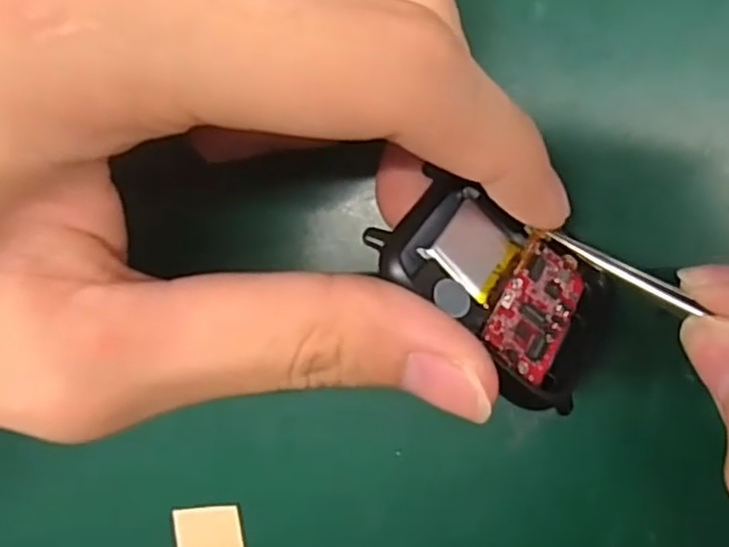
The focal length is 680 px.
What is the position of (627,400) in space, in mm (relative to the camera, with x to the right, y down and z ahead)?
(58, 28, 141)

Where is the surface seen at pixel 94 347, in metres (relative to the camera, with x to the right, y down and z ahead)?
(-0.037, 0.011, 0.106)

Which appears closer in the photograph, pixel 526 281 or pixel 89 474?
pixel 526 281

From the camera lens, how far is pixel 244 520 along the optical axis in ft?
0.530

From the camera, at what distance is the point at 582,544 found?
143 mm

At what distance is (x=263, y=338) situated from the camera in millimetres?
110

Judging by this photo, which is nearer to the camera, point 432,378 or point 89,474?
point 432,378

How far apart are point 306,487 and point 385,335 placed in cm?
6.5

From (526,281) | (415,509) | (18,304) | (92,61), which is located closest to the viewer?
(92,61)

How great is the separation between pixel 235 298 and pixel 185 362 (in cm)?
1.2

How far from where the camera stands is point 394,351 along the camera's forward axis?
11.0 centimetres

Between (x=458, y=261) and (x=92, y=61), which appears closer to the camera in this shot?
(x=92, y=61)

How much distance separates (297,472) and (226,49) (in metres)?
0.101

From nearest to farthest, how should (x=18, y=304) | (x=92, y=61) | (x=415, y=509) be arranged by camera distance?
(x=92, y=61), (x=18, y=304), (x=415, y=509)

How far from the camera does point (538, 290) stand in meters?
0.129

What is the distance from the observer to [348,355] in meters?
0.111

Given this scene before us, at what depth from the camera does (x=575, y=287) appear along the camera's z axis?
0.438 feet

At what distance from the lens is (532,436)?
0.145 m

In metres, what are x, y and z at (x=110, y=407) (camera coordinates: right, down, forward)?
(-0.036, 0.020, 0.108)

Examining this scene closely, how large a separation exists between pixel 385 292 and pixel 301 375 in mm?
19

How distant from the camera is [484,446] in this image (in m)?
0.147

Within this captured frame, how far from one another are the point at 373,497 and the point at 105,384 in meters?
0.071
